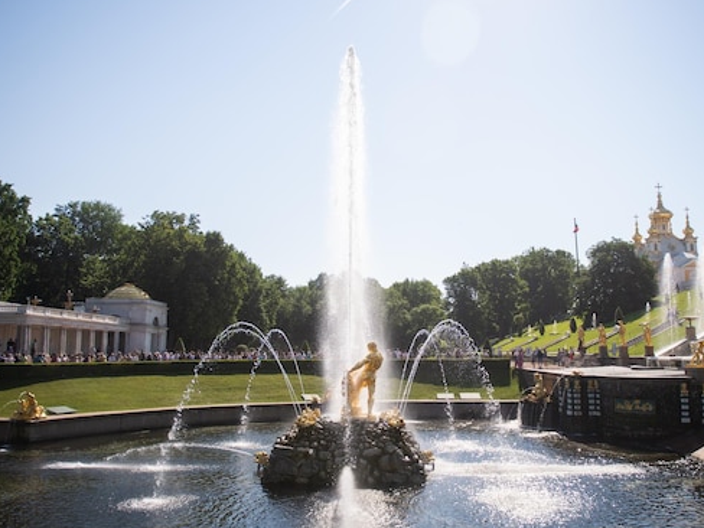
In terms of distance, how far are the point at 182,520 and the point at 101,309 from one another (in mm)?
49742

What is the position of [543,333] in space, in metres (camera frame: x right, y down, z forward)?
(24.23, 8.87, 78.70)

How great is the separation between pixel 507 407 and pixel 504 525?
18921 millimetres

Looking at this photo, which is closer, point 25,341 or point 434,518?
point 434,518

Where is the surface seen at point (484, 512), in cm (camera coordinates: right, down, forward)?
(299, 562, 1408)

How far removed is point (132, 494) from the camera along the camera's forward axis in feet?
52.5

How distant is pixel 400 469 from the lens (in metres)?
16.9

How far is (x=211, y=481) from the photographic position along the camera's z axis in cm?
1746

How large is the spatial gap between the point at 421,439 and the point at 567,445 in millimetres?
5519

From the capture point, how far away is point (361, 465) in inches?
683

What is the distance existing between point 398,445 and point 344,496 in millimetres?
2488

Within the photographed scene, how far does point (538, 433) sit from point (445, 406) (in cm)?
662

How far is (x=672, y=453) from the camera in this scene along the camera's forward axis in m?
21.0

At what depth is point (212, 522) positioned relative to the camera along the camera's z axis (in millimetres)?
13534

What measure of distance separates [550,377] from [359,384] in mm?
13466

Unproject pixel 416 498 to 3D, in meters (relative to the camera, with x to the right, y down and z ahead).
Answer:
(1.59, 5.79, 15.46)

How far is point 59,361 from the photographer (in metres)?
41.9

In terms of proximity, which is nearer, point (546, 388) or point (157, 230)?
point (546, 388)

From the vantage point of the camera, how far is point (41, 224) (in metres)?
73.1

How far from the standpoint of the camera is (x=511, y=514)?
13.9m

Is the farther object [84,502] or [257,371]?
[257,371]

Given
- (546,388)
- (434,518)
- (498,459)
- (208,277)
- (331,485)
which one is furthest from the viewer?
(208,277)

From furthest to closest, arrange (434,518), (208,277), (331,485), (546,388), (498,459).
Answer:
(208,277)
(546,388)
(498,459)
(331,485)
(434,518)
